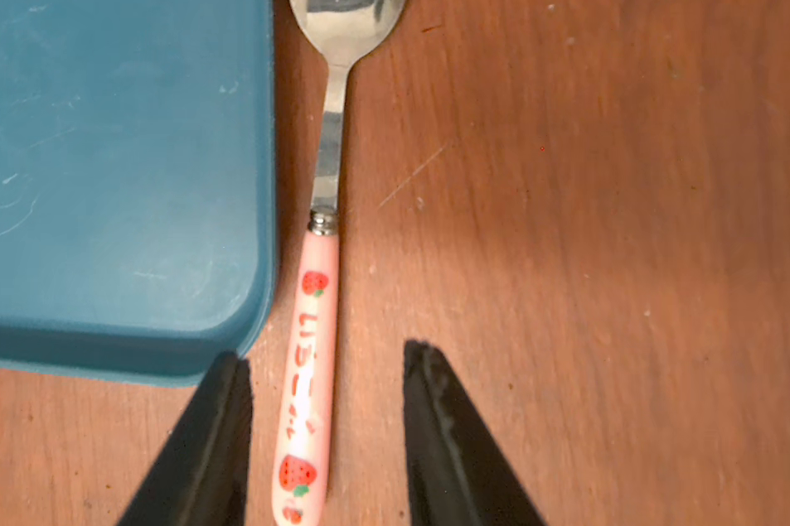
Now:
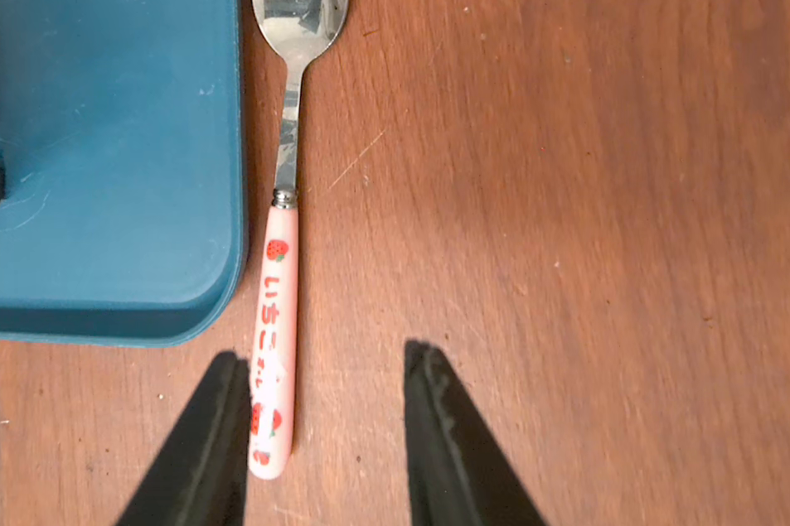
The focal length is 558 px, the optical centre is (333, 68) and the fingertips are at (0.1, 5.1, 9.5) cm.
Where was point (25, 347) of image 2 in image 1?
[10, 372]
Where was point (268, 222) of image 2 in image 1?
[304, 248]
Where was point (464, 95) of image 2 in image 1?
[544, 110]
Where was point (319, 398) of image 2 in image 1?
[357, 446]
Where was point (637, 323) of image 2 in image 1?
[740, 385]
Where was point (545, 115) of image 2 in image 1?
[642, 139]
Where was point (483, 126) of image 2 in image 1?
[566, 147]
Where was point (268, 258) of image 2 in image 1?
[303, 290]
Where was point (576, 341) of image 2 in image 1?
[666, 401]
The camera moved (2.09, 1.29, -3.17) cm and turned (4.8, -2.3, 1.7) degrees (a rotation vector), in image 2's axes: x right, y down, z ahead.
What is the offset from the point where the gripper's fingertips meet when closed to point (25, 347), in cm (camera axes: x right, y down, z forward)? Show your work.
Match in image 1: (10, 372)
Lens distortion: small
Corrected for the turn = (10, 372) rotated by (-4.8, 2.3, -1.7) degrees = (34, 437)
Parallax in y = 437 - 347 = 90 px
Pixels from centre = 437 - 68 = 369 px
Depth = (focal length * move down - pixels from centre * move ahead) / parallax = (558 * 1.29 - 369 * (-3.17)) / 90 = (719.82 - (-1169.73)) / 90 = 1889.55 / 90 = 21.0 cm
Right of the camera ~ -11.6 cm
Down from the camera ~ 9.8 cm
Offset = (right, down, depth) - fingertips = (-11.6, 9.8, 21.0) - (0.1, 5.1, 9.5) = (-11.7, 4.7, 11.5) cm
Is that point where the fingertips would close? no
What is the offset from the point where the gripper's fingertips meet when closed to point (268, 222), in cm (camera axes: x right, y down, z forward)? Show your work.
Match in image 1: (304, 248)
Lens distortion: small
Corrected for the turn = (304, 248) rotated by (-4.8, 2.3, -1.7) degrees = (332, 301)
Parallax in y = 301 - 222 = 79 px
Pixels from centre = 301 - 68 = 233 px
Depth = (focal length * move down - pixels from centre * move ahead) / parallax = (558 * 1.29 - 233 * (-3.17)) / 79 = (719.82 - (-738.61)) / 79 = 1458.43 / 79 = 18.5 cm
Right of the camera ~ -2.1 cm
Down from the camera ~ 4.8 cm
Offset = (right, down, depth) - fingertips = (-2.1, 4.8, 18.5) - (0.1, 5.1, 9.5) = (-2.2, -0.3, 9.0) cm
Is that point where the fingertips would close? no
